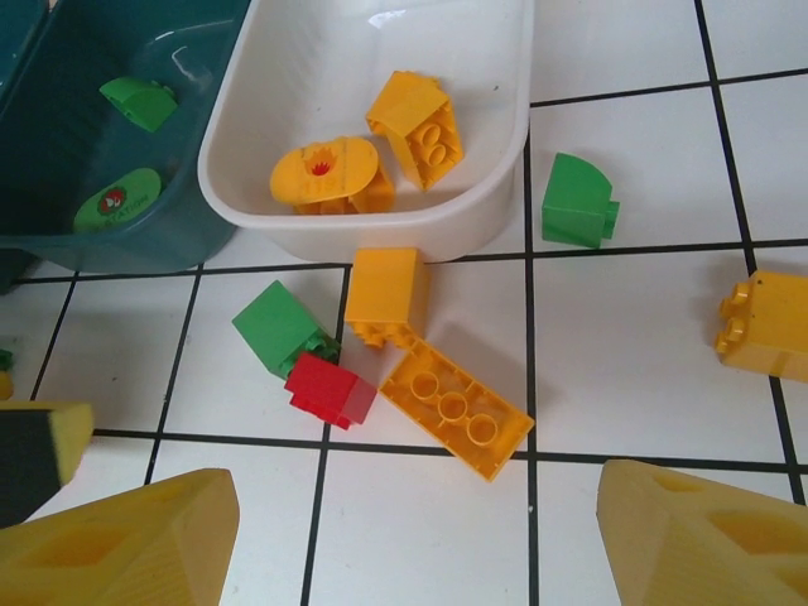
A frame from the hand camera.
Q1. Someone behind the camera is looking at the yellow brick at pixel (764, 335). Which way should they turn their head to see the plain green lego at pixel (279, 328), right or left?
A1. Left.

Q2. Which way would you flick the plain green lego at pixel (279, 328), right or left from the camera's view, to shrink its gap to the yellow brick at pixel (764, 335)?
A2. Right.

